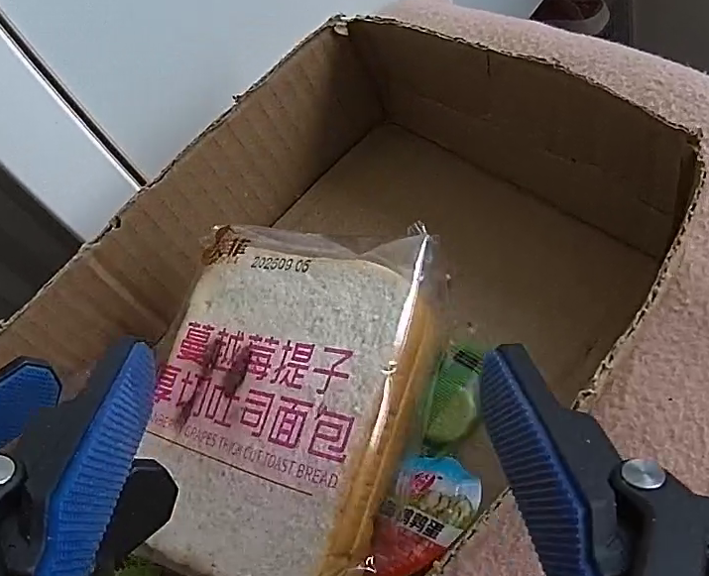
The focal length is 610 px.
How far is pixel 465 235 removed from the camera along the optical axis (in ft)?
0.777

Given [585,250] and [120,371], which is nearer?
[120,371]

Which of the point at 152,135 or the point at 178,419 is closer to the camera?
the point at 178,419

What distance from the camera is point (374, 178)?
264 millimetres

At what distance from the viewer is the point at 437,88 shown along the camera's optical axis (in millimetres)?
236

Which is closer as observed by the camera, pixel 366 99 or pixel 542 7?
pixel 366 99

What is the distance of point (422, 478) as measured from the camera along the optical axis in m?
0.178

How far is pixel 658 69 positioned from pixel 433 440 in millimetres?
190

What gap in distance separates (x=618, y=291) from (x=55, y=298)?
8.22 inches

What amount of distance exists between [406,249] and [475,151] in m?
0.097

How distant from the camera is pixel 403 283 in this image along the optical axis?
165 mm

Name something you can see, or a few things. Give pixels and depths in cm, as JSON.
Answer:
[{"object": "open cardboard box", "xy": [518, 83], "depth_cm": 20.0}]

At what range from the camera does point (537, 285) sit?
8.51 inches

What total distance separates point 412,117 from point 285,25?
0.096 metres

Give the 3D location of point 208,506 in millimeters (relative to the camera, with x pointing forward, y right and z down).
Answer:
(162, -40, 63)

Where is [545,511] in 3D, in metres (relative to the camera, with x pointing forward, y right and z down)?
(0.084, 0.029, 0.034)

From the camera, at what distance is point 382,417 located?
0.156m

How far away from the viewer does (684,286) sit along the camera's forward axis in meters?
0.197
